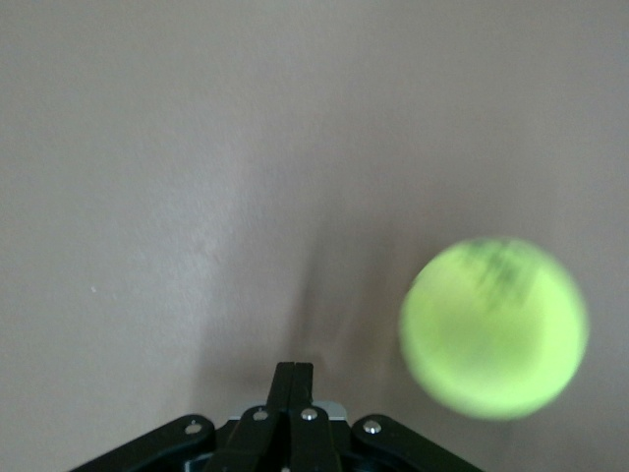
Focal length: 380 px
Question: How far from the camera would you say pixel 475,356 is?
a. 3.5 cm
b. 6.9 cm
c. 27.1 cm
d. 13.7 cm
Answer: d.

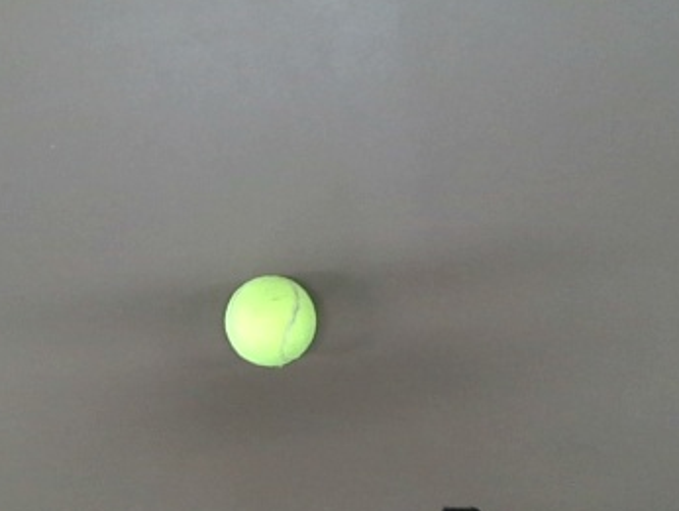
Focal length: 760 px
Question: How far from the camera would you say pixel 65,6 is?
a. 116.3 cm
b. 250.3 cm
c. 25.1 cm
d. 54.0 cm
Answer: d.

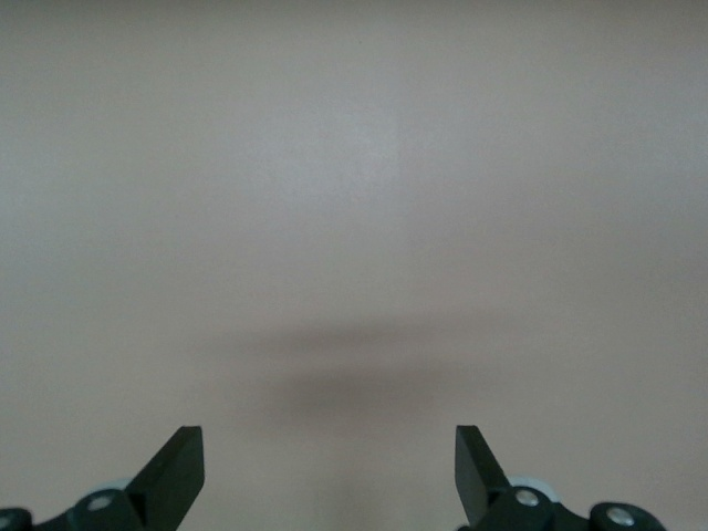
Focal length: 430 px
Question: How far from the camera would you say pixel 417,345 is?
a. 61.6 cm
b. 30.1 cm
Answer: a.

